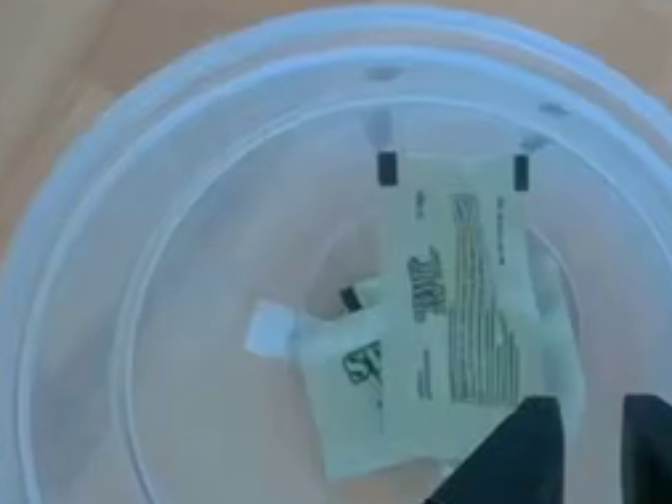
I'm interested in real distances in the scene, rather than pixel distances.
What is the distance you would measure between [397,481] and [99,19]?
12.2cm

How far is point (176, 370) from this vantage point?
0.655 ft

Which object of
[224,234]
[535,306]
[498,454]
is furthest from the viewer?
[224,234]

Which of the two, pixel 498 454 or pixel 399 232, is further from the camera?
pixel 399 232

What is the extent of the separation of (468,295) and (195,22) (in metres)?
0.09

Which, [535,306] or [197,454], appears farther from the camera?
[197,454]

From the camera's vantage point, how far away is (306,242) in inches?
7.61

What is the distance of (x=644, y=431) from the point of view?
0.09 meters

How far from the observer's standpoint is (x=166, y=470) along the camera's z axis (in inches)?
7.92

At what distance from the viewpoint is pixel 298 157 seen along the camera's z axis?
0.626 ft

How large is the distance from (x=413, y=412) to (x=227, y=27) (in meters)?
0.09

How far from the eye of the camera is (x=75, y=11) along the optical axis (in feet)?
0.67

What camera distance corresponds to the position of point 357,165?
0.19 meters

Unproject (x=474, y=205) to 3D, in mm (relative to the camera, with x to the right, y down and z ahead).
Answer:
(29, -9, 174)

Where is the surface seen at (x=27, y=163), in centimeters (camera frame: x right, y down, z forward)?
(-6.7, -2.0, 20.7)

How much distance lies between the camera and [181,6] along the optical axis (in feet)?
0.65

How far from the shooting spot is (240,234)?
19.5 cm

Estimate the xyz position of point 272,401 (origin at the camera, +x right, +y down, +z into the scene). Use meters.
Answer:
(-0.013, 0.034, 0.197)

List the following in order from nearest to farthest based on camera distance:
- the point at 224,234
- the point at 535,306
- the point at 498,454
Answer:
1. the point at 498,454
2. the point at 535,306
3. the point at 224,234

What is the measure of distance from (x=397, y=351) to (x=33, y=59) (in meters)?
0.10

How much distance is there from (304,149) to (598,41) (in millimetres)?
68

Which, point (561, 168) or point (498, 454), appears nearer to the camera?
point (498, 454)

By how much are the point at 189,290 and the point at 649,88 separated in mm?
110
